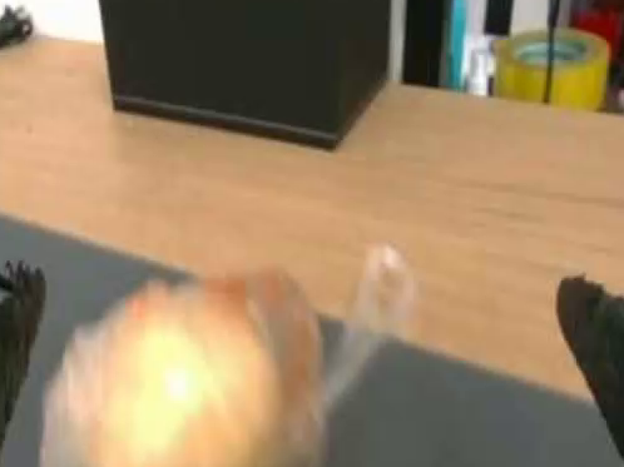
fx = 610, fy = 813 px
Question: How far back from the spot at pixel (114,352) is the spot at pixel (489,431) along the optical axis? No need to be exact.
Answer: 54 millimeters

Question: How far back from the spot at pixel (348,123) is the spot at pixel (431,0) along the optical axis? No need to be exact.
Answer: 204 millimeters

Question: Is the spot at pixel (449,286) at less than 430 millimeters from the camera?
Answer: yes

